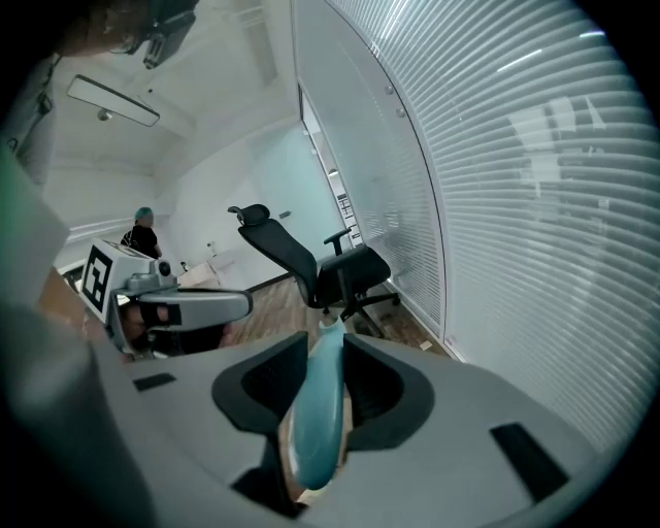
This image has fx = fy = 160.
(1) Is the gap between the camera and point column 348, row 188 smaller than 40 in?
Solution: No
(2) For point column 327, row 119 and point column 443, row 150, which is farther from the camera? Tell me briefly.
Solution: That's point column 327, row 119.
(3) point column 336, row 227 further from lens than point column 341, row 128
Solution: Yes
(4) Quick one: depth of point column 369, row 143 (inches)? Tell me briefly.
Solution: It's 28.4 in away.
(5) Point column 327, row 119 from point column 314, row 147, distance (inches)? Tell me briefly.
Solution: About 49.0 in, straight-line.
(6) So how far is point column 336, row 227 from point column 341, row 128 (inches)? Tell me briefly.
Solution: They're about 64.6 in apart.
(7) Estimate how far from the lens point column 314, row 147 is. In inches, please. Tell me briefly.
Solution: About 84.0 in from the camera.
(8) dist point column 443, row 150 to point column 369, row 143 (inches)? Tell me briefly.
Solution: They're about 19.6 in apart.
